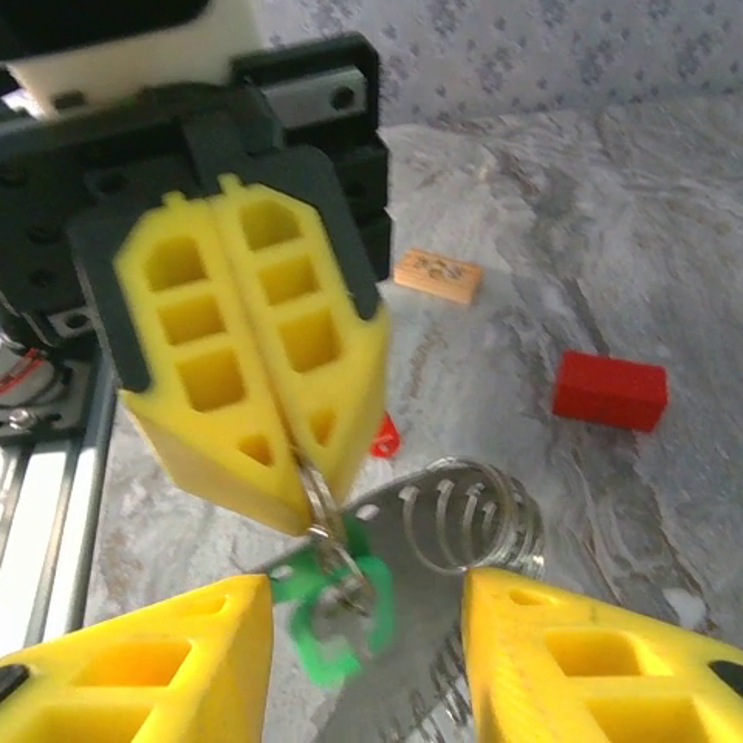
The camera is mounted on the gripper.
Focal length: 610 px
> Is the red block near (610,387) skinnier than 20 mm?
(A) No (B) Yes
(A)
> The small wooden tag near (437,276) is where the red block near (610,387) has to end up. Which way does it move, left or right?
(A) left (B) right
(A)
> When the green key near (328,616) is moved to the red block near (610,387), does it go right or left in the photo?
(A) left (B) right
(B)
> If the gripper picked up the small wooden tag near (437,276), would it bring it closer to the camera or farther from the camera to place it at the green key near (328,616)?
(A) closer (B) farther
(A)
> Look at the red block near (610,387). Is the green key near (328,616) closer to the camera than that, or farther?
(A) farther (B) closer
(B)
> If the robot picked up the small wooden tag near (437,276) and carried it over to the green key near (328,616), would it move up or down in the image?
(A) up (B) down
(B)
